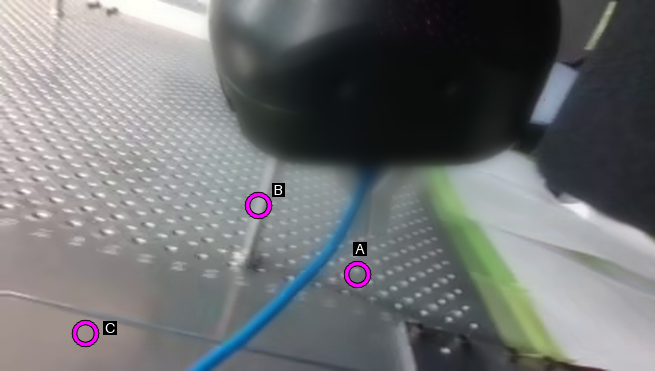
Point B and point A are 0.099 meters apart.
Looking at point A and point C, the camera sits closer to point C.
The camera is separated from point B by 0.302 meters.
